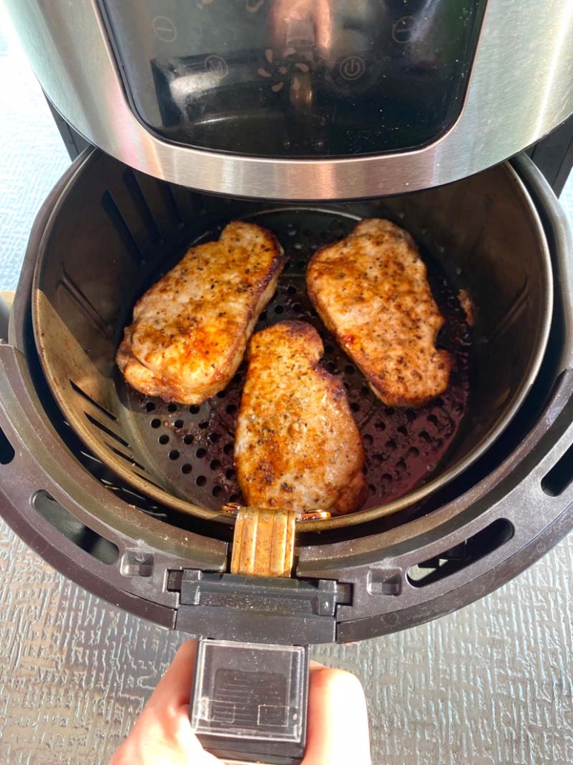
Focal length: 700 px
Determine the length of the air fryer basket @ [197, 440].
About 220 mm.
